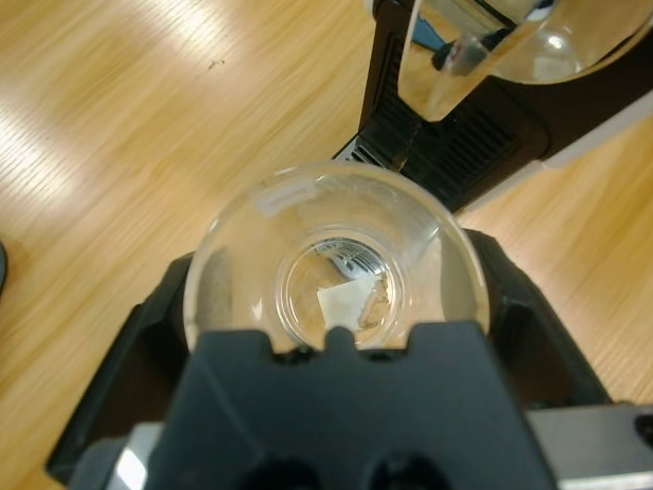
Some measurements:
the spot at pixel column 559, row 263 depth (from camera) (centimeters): 22.8
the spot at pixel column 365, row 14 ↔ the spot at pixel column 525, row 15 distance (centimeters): 24.5
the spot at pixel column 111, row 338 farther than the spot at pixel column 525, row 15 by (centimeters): 15.1
